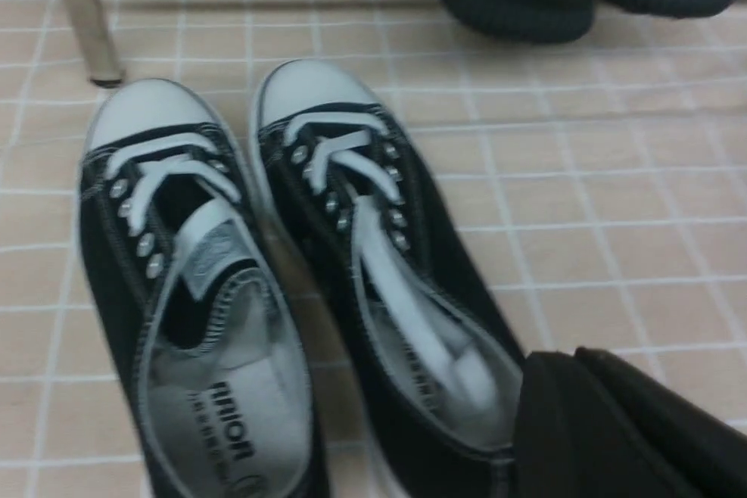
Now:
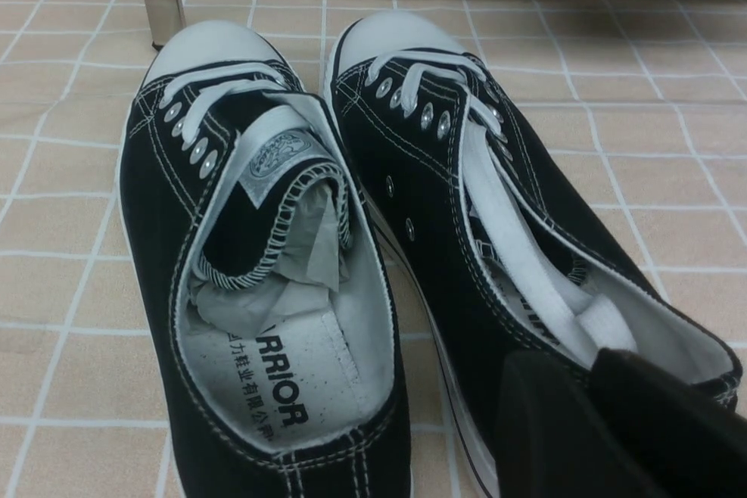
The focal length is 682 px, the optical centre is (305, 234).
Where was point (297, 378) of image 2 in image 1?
[244, 418]
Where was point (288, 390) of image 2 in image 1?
[237, 429]
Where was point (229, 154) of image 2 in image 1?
[172, 257]
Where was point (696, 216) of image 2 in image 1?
[565, 232]
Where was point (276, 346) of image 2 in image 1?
[225, 391]
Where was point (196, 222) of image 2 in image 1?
[149, 320]
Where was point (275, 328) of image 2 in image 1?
[222, 376]
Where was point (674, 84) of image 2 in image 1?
[558, 97]
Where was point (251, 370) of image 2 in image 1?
[206, 414]
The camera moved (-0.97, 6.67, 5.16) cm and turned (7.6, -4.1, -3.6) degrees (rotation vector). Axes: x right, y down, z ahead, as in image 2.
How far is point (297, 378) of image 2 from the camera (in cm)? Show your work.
In image 1: (244, 418)
Lens distortion: small
Corrected for the turn = (244, 418) rotated by (-7.6, 4.1, 3.6) degrees = (277, 515)
Parallax in y = 515 − 378 = 137 px
Pixels from centre = 515 − 234 = 281 px
Depth = (focal length × move down − pixels from centre × move ahead) ÷ parallax = (682 × 6.67 − 281 × 5.16) ÷ 137 = (4548.94 − 1449.96) ÷ 137 = 3098.98 ÷ 137 = 22.6 cm
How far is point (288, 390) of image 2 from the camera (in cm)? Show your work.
In image 1: (237, 429)
Lens distortion: small
Corrected for the turn = (237, 429) rotated by (-7.6, 4.1, 3.6) degrees = (268, 527)
Parallax in y = 527 − 390 = 137 px
Pixels from centre = 527 − 234 = 293 px
Depth = (focal length × move down − pixels from centre × move ahead) ÷ parallax = (682 × 6.67 − 293 × 5.16) ÷ 137 = (4548.94 − 1511.88) ÷ 137 = 3037.06 ÷ 137 = 22.2 cm
